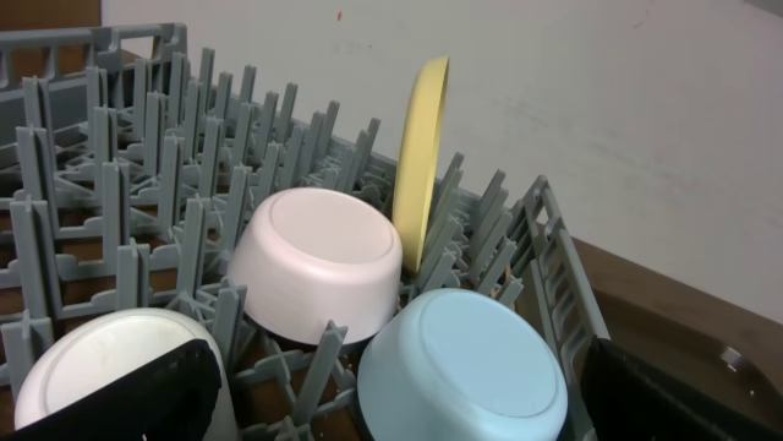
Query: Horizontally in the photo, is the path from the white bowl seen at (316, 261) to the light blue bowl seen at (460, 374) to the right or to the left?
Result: right
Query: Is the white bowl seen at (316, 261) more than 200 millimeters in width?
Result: nope
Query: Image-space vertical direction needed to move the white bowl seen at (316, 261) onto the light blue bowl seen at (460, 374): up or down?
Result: down
